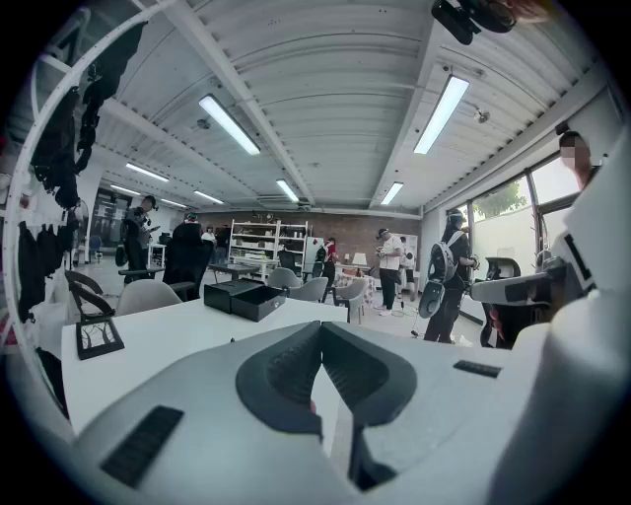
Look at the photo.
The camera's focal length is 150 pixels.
Could you estimate how far point x=362, y=210 is from the camera? I need it in feet. Leave out the unit.
Answer: 15.5
Could you estimate how far point x=388, y=251 is from the camera? I need it in feet. Leave out the unit.
Answer: 8.0
Could you estimate how far point x=230, y=309 is from the camera? I need it in feet. Leave out the unit.
Answer: 1.5
Could you estimate how far point x=301, y=248 is from the camera? I need it in feet. Leave out the unit.
Answer: 15.5
Could you estimate how far point x=386, y=213 is from the camera? I need it in feet. Leave out the unit.
Answer: 15.1
Could you estimate how far point x=380, y=186 is from the camera? I need it in feet. Leave out the unit.
Answer: 10.6
